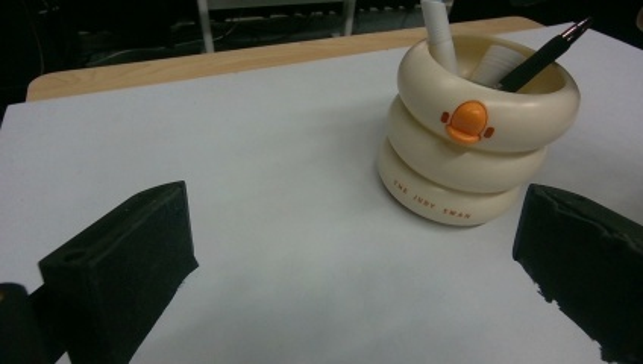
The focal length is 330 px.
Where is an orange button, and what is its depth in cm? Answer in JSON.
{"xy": [467, 125], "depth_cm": 16.4}
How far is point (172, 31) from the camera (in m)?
1.73
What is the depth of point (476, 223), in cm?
21.7
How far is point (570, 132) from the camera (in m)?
0.33
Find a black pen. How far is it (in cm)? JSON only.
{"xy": [558, 44], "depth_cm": 18.6}
